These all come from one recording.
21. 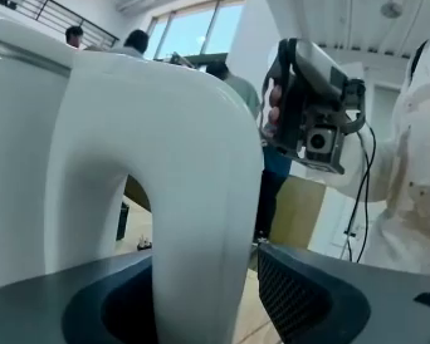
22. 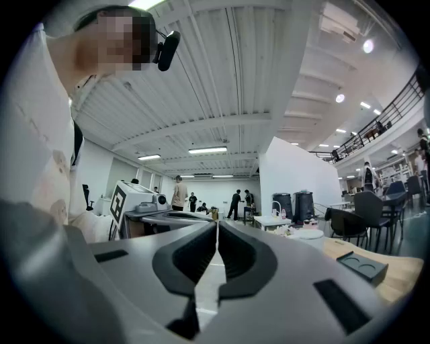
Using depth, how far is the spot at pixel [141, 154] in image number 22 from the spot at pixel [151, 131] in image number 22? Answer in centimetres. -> They're about 159 cm apart.
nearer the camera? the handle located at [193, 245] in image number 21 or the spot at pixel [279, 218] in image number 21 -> The closer one is the handle located at [193, 245] in image number 21.
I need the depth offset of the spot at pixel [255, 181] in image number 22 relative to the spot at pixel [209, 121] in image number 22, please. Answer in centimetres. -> The gap is 259 cm.
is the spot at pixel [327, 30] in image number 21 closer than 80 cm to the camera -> No.
